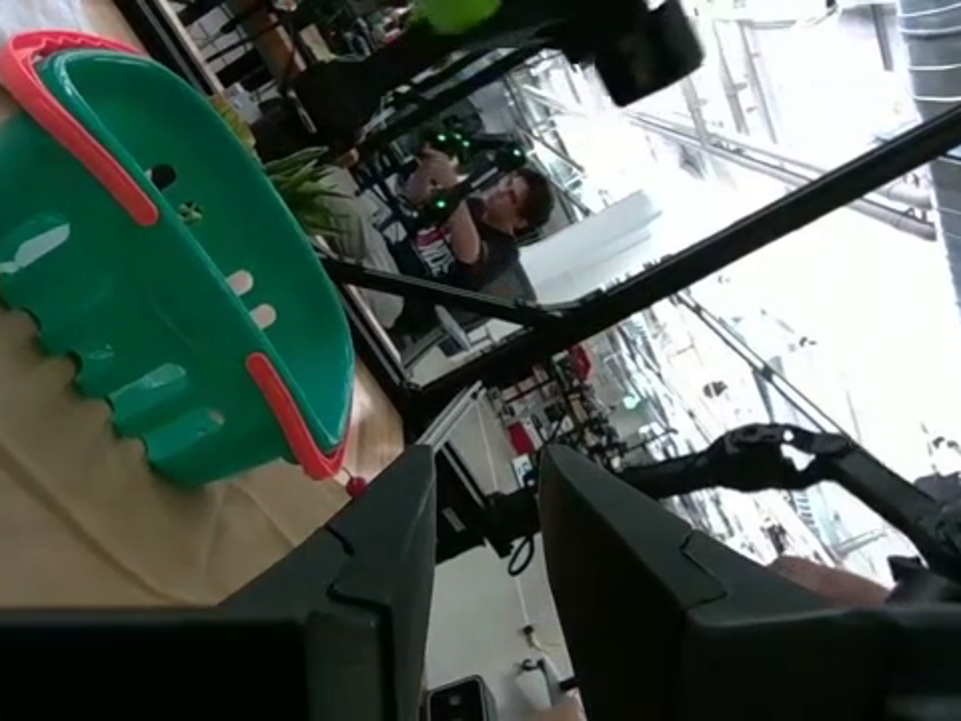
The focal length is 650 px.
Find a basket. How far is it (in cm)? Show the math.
Location: (117, 209)
Edges: (1, 77), (334, 472)
Apparent size = √((334 - 1)² + (472 - 77)²) = 517 px
Actual size ≈ 20.7 cm
Depth = focal length · actual size / apparent size = 650 · 20.7 / 517 = 26.0 cm
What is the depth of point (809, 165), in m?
3.62
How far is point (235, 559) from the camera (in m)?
0.36
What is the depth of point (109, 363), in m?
0.30
